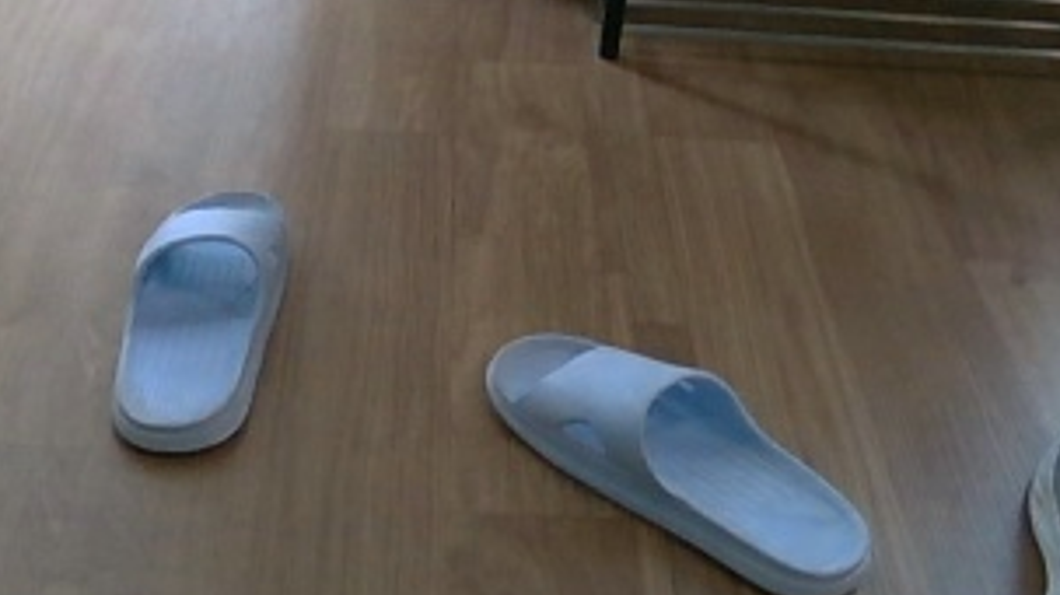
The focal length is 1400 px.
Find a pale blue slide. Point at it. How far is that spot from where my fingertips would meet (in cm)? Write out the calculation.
Where the fingertips would meet: at (488, 506), depth ≈ 10.2 cm
Pale blue slide: at (652, 435), depth ≈ 76.4 cm
Ahead = object depth - fingertip depth = 76.4 - 10.2 = 66.2 cm
Right of the fingertips ≈ 14.7 cm
Down from the fingertips ≈ 10.1 cm
Total distance = sqrt(ahead^2 + right^2 + down^2) = sqrt(66.2^2 + 14.7^2 + 10.1^2) = 68.6 cm
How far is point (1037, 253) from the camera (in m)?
0.978
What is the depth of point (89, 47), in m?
1.251
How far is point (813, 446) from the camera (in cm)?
81.4
